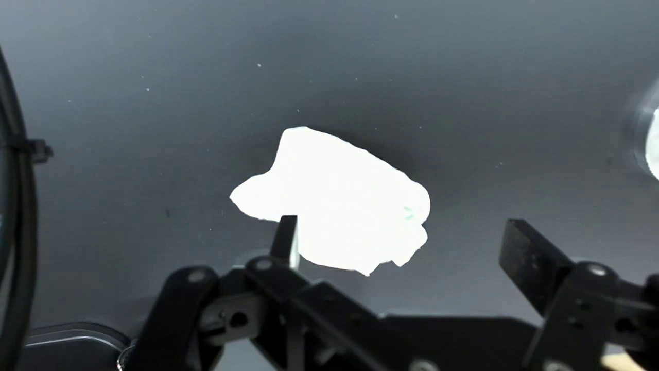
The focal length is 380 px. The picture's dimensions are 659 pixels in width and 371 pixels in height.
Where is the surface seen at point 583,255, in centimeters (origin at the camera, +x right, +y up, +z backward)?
(32.3, -8.8, -48.5)

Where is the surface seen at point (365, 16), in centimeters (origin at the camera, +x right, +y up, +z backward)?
(3.3, 16.6, -36.8)

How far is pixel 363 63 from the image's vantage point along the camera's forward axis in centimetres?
38.7

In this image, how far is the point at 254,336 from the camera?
117 mm

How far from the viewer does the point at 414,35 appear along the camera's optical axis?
376 millimetres

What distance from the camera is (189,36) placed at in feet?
1.228

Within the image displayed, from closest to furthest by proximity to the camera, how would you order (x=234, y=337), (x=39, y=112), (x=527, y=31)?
(x=234, y=337) → (x=527, y=31) → (x=39, y=112)

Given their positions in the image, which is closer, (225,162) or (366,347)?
(366,347)

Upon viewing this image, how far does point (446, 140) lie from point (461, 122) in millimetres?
24

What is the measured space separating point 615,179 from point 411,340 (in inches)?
18.92

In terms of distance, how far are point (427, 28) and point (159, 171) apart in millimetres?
330

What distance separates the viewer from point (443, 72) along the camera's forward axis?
39.2 cm

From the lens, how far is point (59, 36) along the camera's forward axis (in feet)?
1.226

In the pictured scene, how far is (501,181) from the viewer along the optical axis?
44.5 cm

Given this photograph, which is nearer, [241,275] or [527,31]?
[241,275]

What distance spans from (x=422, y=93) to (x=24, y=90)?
417 mm

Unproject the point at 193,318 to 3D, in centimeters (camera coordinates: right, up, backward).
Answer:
(-3.3, -3.2, -9.1)

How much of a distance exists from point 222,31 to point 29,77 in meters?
0.209

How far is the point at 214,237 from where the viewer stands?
18.68 inches

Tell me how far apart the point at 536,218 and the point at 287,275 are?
443 millimetres

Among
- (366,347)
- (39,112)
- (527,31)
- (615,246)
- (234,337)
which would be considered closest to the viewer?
(366,347)

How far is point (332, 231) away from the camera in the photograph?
458 millimetres

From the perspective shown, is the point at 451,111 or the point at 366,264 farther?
the point at 366,264
